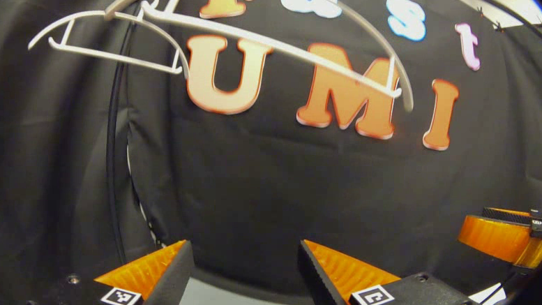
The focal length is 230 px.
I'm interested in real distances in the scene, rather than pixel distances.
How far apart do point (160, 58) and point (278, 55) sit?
46.1cm

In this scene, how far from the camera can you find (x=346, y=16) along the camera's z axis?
24.81 inches

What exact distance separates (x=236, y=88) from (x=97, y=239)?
0.836 metres

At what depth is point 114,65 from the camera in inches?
24.57

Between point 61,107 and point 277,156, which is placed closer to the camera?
point 61,107

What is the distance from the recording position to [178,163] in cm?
81.0

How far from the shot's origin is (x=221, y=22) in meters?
0.656

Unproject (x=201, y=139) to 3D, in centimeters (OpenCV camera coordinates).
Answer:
(-25.0, -5.0, 77.9)

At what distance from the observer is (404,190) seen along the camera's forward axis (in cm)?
77.0

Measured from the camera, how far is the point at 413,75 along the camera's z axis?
2.207 ft

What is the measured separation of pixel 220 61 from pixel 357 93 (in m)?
0.492

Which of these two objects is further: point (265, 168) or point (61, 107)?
point (265, 168)

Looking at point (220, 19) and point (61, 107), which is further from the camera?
point (220, 19)

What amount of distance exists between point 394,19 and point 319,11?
12.23 inches

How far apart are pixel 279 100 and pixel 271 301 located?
3.221 ft

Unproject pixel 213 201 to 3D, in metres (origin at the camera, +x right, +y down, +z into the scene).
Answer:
(-0.221, 0.218, 0.826)

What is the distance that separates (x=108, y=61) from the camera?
23.14 inches

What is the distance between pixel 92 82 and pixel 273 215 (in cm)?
85.2

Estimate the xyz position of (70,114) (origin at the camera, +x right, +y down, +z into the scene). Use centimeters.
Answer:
(-60.5, -12.5, 46.5)

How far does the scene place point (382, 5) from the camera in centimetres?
60.6

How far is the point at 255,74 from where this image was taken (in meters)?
0.707
